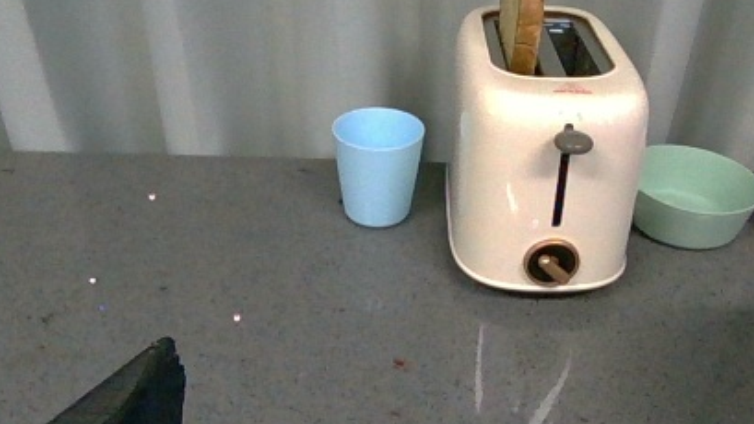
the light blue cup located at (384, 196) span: 11 cm
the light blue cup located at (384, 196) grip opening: 7 cm
